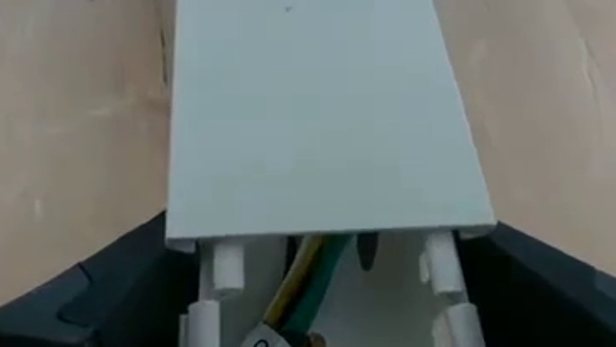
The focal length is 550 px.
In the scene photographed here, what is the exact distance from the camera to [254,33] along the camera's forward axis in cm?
9.8

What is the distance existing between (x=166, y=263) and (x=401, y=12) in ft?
0.205

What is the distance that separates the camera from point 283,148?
8.5 centimetres

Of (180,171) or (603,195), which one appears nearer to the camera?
(180,171)

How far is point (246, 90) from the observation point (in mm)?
91

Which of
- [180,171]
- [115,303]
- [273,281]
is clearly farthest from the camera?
[273,281]

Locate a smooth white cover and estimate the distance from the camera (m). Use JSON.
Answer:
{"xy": [307, 43], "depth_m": 0.097}

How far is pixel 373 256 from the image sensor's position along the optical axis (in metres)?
0.132

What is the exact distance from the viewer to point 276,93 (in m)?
0.091

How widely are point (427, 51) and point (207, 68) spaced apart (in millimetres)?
39

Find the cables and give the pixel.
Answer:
(302, 283)

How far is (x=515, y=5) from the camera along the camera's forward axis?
0.180m

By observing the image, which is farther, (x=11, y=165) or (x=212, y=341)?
(x=11, y=165)

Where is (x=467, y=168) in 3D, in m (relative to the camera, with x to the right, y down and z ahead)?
(0.025, -0.001, 0.087)

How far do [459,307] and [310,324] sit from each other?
0.044 m

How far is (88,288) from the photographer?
0.217ft

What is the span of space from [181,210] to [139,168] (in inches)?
2.50

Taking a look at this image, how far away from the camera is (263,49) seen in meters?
0.096

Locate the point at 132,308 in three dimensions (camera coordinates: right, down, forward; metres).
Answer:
(-0.021, 0.016, 0.066)
